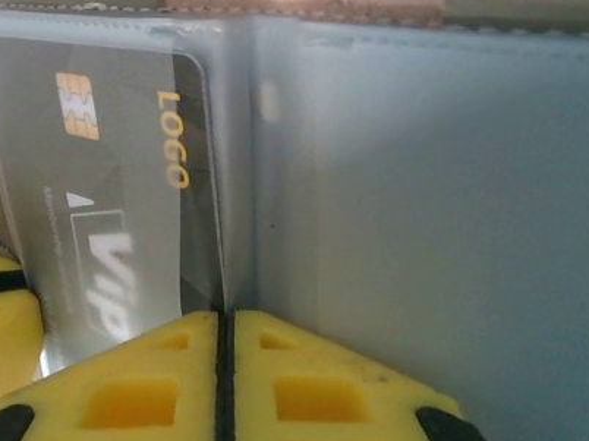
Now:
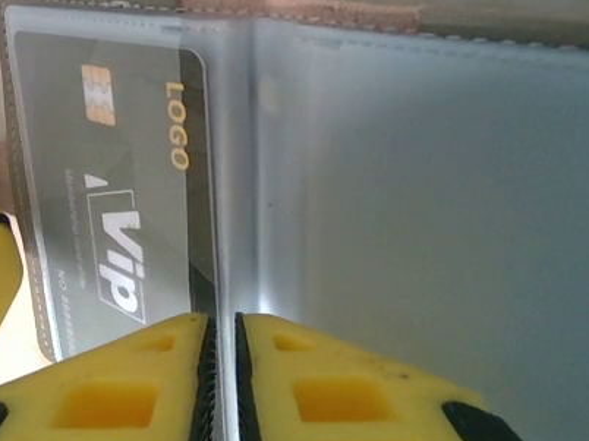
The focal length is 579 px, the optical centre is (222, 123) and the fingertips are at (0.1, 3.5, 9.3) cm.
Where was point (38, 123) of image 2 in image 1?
[10, 137]
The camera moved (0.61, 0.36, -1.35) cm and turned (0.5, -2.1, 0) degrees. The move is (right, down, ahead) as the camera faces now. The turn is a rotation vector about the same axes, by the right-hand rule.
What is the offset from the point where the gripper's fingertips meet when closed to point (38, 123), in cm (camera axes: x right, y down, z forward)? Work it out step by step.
Same point in image 1: (10, 137)
Lens distortion: small
With the camera's turn undone = (10, 137) rotated by (-0.5, 2.1, 0) degrees = (34, 142)
Parallax in y = 142 − 123 = 19 px
Pixels from centre = 142 − 123 = 19 px
Depth = (focal length × move down − pixels from centre × move ahead) / parallax = (579 × 0.36 − 19 × (-1.35)) / 19 = (208.44 − (-25.65)) / 19 = 234.09 / 19 = 12.3 cm
Right of the camera = (x − centre x) × depth / focal length = (38 − 222) × 12.3 / 579 = -3.9 cm
Down from the camera = (y − centre y) × depth / focal length = (123 − 123) × 12.3 / 579 = 0.0 cm
From the fingertips = (right, down, depth) − fingertips = (-3.9, 0.0, 12.3) − (0.1, 3.5, 9.3) = (-4.0, -3.5, 3.0) cm
Between the fingers? no
